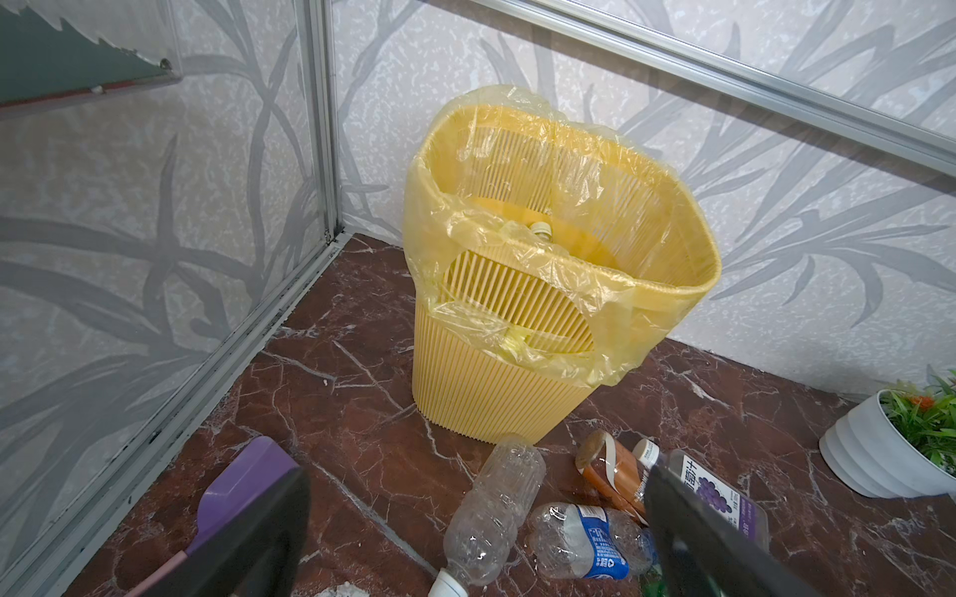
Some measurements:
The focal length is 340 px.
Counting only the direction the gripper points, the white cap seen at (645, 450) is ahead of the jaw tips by 240 millimetres.
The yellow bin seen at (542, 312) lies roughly 156 millimetres from the fingertips.
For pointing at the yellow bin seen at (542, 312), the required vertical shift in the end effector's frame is down.
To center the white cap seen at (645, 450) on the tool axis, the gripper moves 223 millimetres to the right and 273 millimetres down.
